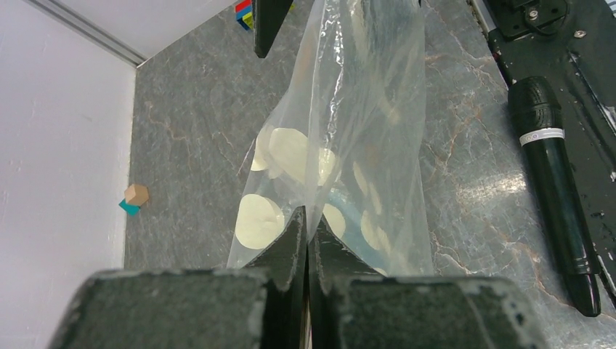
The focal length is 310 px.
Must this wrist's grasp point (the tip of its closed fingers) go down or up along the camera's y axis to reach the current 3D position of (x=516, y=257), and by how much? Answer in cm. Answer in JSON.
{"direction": "down", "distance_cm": 6.6}

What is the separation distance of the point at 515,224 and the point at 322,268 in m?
0.33

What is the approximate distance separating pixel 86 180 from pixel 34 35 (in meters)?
0.30

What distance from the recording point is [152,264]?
56.8cm

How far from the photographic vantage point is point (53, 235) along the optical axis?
1.786 feet

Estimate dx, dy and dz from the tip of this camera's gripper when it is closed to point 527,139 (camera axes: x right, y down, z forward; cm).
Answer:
(22.4, -5.6, 17.2)

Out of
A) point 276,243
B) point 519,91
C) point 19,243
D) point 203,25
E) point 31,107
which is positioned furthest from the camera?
point 203,25

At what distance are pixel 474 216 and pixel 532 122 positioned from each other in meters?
0.11

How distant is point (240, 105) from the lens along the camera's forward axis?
57.4cm

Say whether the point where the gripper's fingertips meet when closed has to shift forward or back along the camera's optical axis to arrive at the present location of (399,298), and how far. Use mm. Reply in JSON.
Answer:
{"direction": "back", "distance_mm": 117}

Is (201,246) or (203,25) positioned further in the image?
(203,25)

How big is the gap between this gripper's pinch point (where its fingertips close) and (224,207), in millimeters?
405

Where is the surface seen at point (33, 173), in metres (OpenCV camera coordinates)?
(-0.490, -0.004, 0.544)

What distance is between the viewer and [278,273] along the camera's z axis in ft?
0.25

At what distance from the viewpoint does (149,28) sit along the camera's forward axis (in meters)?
0.74

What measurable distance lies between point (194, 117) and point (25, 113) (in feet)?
0.95

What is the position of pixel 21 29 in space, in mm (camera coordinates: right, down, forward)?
(-559, -280, 599)

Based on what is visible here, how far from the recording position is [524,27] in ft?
1.24

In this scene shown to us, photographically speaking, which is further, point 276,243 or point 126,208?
point 126,208

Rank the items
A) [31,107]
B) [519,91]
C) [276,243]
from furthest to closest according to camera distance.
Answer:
[31,107] → [519,91] → [276,243]

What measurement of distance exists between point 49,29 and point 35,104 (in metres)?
0.18

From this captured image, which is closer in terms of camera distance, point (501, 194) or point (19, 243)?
point (501, 194)

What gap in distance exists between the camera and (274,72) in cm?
55.8

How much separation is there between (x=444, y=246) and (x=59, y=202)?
2.127 ft

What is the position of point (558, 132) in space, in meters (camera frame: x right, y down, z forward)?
(0.244, -0.042, 0.308)

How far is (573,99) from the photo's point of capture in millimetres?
338

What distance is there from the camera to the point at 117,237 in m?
0.63
